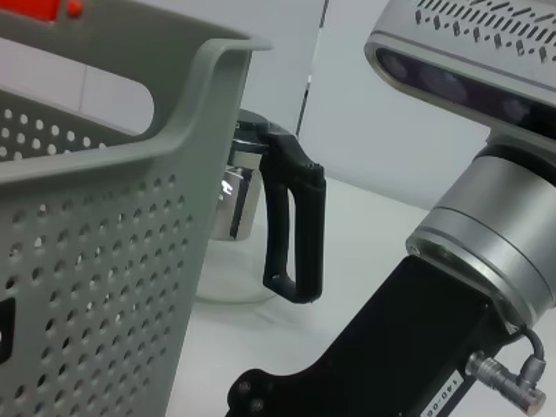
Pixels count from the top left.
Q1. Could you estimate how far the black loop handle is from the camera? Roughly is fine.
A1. 53 centimeters

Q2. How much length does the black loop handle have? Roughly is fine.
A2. 11 centimeters

